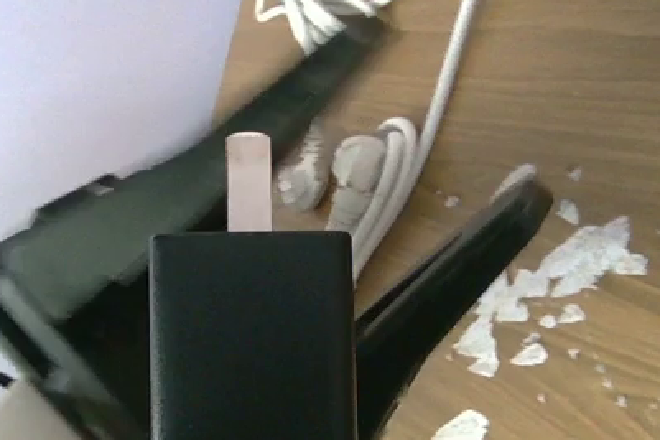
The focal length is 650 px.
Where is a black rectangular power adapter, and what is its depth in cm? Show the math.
Pixel: (249, 308)
Edges: (151, 434), (355, 433)
Size in pixels = sqrt((355 - 151)^2 + (434 - 433)^2) = 204 px
Physical size: about 2.7 cm
Distance = focal length * physical size / size in pixels = 650 * 2.7 / 204 = 8.6 cm
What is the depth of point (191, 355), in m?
0.09
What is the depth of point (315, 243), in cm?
8.8
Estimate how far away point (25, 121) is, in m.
0.65
